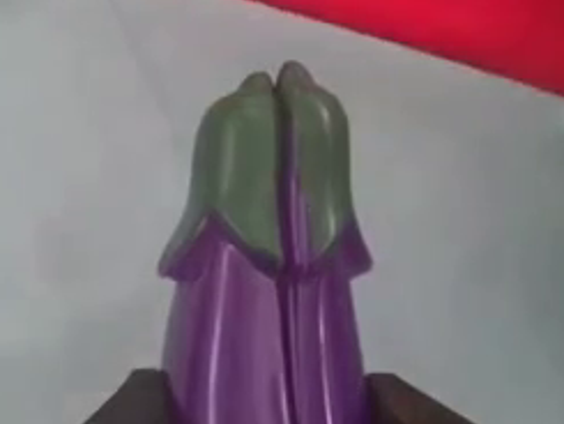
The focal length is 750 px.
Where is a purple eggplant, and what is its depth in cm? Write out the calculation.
Pixel: (277, 397)
Opposite edges: (162, 364), (360, 360)
Span in the image = sqrt((360 - 162)^2 + (364 - 360)^2) = 198 px
Actual span ≈ 2.6 cm
Depth = focal length * actual span / span in the image = 750 * 2.6 / 198 = 9.8 cm
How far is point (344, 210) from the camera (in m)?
0.099
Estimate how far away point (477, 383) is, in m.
0.210
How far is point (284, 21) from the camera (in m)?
0.234
